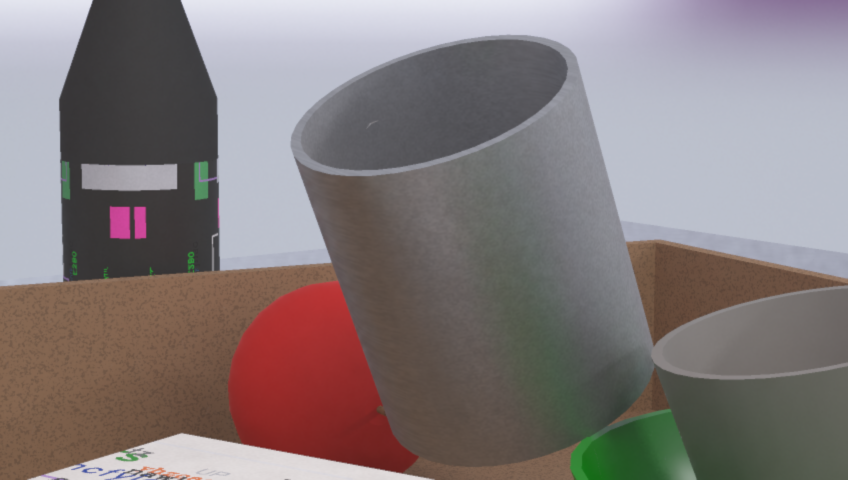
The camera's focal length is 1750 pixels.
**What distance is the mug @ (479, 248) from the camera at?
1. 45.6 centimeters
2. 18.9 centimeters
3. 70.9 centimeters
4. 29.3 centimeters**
1

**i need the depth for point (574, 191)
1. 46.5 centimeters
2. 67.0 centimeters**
1

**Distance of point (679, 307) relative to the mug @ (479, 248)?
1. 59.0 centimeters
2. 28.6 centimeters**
2

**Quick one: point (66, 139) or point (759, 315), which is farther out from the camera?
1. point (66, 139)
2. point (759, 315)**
1

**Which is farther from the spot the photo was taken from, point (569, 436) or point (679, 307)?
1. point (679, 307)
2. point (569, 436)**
1

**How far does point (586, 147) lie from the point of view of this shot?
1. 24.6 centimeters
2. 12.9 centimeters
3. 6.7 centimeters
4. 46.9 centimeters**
4

